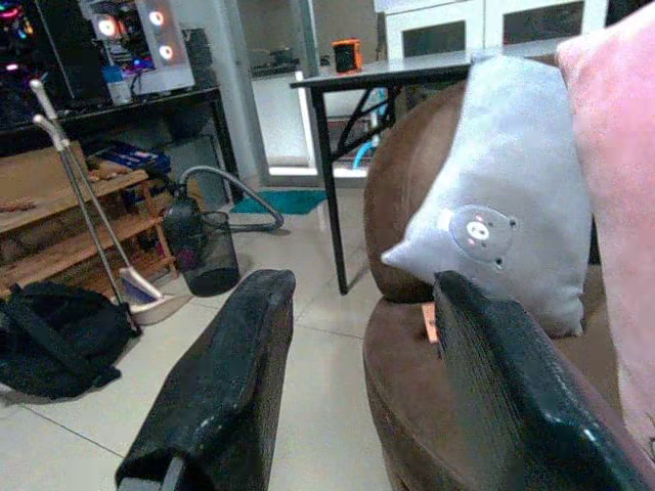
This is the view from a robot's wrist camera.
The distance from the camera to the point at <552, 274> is 51.5 cm.
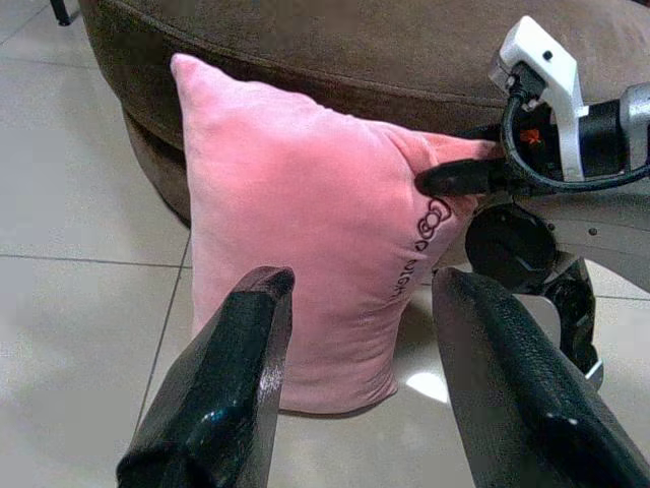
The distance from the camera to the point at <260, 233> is 34.7 cm.
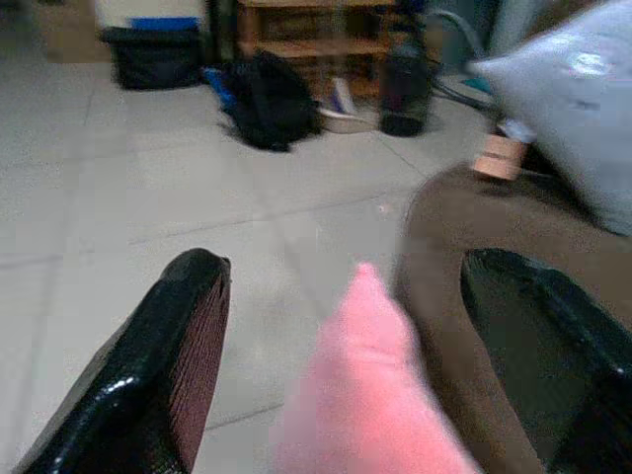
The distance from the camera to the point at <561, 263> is 38.6 cm.
